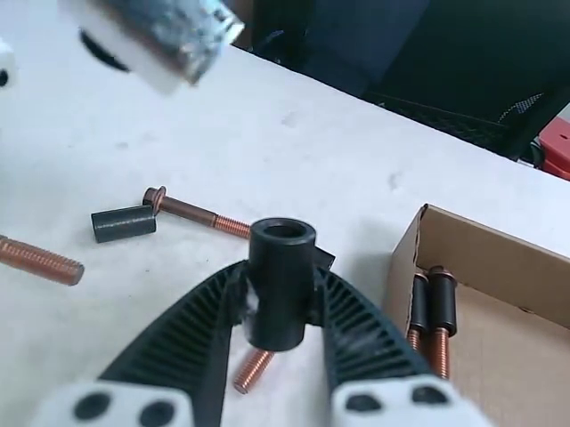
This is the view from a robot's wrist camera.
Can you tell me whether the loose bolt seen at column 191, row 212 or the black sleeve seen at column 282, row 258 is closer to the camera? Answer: The black sleeve
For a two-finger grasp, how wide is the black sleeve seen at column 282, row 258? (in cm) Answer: Roughly 2.0 cm
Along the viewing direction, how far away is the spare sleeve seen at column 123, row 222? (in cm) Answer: Roughly 23.6 cm
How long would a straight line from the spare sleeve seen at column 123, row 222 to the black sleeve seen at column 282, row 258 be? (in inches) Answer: Roughly 6.1 in
